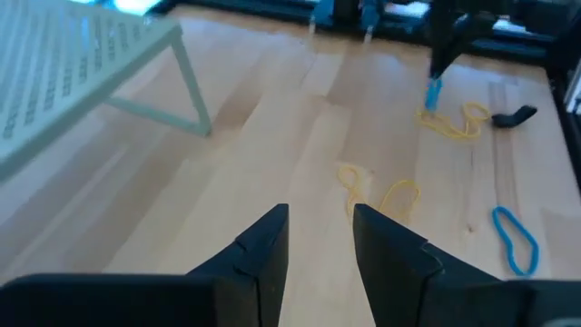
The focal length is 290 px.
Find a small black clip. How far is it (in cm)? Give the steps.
Pixel: (514, 115)
Endpoints: (492, 124), (536, 111)
Apparent size = √((536 − 492)² + (124 − 111)²) = 46 px
Real size ≈ 5.9 cm
Distance from the camera = focal length × real size / apparent size = 290 × 5.9 / 46 = 37.2 cm
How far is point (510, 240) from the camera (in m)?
0.307
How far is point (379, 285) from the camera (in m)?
0.082
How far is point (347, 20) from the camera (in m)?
0.540
